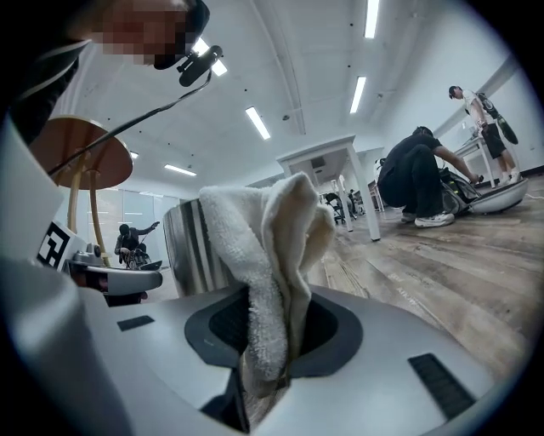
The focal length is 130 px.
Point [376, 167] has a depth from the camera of 2.84 m.
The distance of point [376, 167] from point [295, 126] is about 2.91 m.
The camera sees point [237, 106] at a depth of 2.69 m.
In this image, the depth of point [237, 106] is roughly 2.71 m.
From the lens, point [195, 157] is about 4.27 m away.
